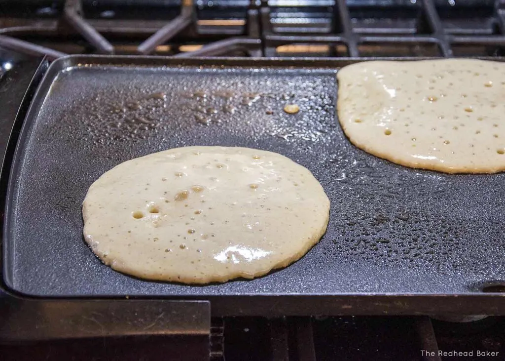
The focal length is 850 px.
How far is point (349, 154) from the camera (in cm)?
54.0
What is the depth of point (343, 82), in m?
0.590
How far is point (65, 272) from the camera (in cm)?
46.1
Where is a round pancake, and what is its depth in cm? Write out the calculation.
Pixel: (203, 213)
Edge pixels: (84, 219), (329, 207)
Apparent span = √((329 − 84)² + (219 − 207)²) = 245 px
Physical span ≈ 14.0 cm
Distance = focal length × physical span / apparent span = 850 × 14.0 / 245 = 48.6 cm
